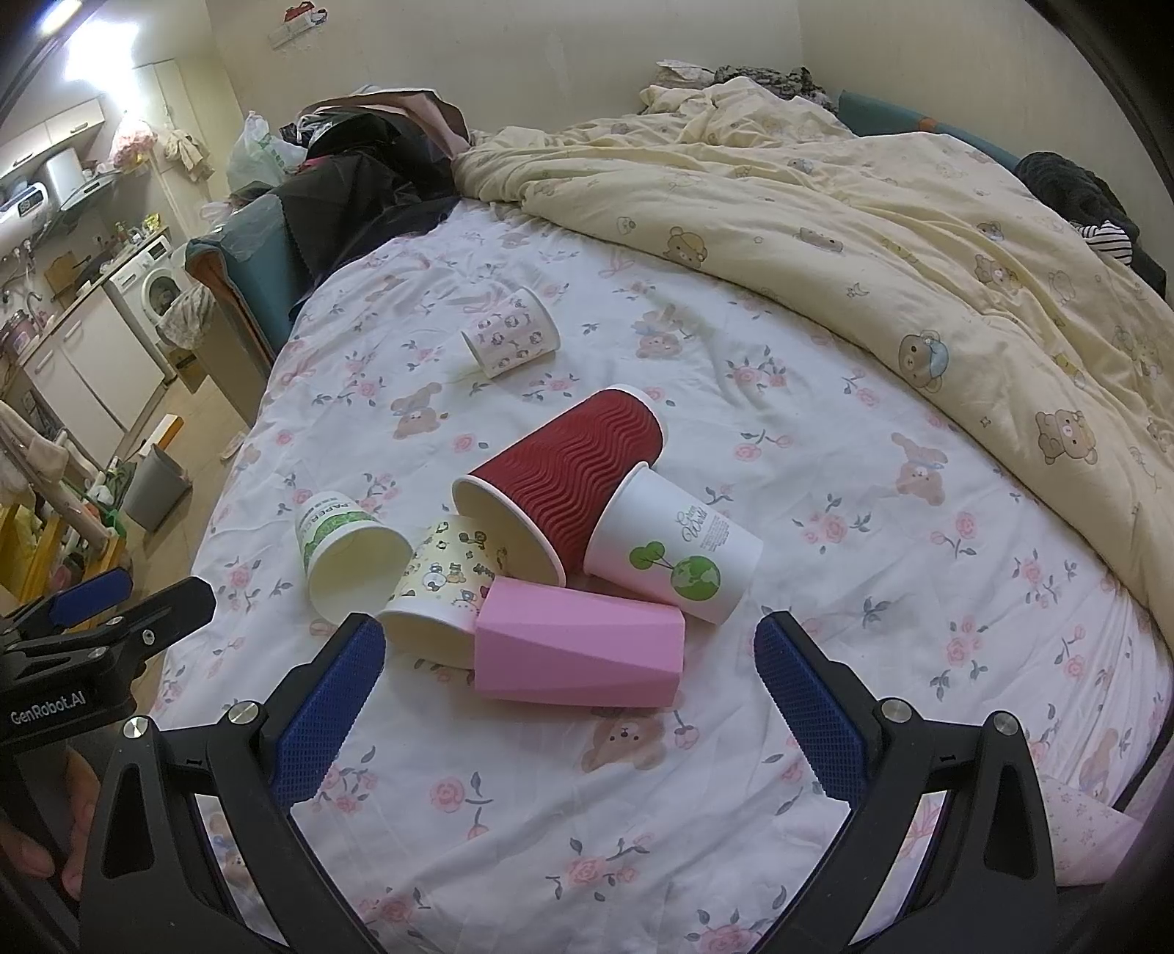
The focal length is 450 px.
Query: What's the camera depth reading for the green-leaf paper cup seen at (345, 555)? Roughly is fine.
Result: 237 millimetres.
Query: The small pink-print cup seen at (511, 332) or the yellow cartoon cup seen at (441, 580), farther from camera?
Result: The small pink-print cup.
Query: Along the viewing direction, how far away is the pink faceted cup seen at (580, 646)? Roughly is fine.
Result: 194 millimetres.
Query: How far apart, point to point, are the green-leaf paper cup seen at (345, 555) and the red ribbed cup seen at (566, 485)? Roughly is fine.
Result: 133 millimetres.
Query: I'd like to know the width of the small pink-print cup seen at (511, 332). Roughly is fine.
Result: 76 millimetres.
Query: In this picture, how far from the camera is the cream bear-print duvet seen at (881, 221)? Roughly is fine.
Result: 399 millimetres.
